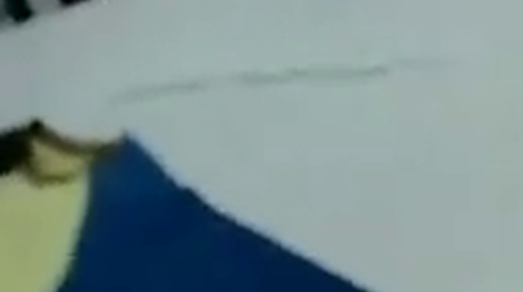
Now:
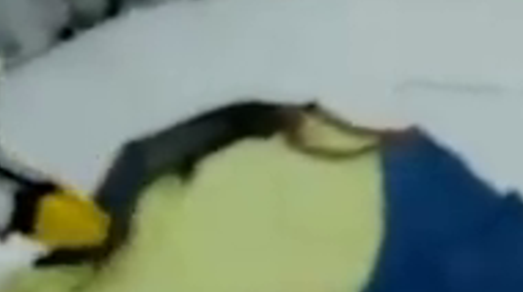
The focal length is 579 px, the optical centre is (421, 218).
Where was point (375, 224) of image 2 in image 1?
[70, 240]
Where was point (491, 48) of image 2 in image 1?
[232, 40]
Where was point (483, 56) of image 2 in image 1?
[222, 50]
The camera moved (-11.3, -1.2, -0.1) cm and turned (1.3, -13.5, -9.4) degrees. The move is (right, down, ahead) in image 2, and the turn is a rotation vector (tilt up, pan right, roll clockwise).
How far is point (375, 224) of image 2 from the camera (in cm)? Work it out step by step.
Match in image 1: (70, 240)
Lens distortion: too large to triangulate
Estimated depth ≈ 36.9 cm
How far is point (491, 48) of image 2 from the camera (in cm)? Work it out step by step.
Match in image 1: (232, 40)
Lens distortion: too large to triangulate
Estimated depth ≈ 64.5 cm
